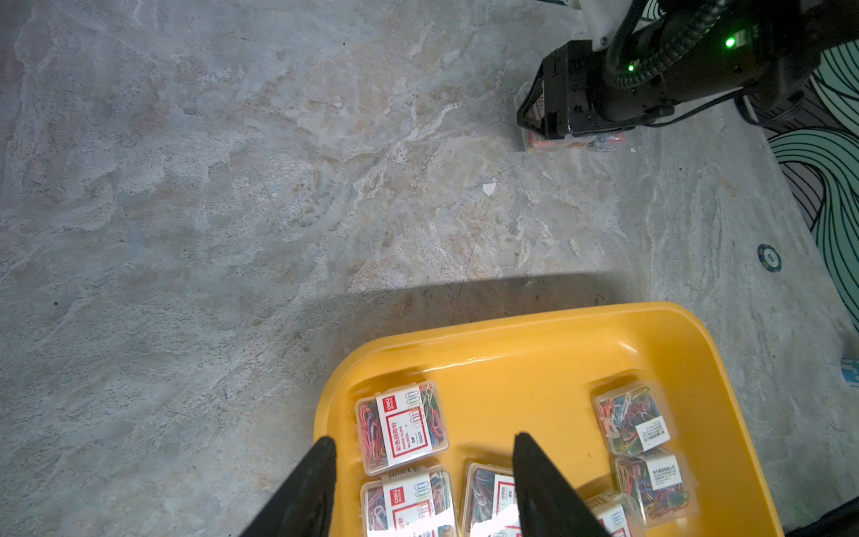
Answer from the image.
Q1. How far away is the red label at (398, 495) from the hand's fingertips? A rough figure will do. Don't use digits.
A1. One hundred sixty millimetres.

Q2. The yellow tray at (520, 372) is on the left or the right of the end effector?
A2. Right.

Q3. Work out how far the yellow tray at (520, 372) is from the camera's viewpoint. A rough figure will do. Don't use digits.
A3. Two hundred ninety-three millimetres.

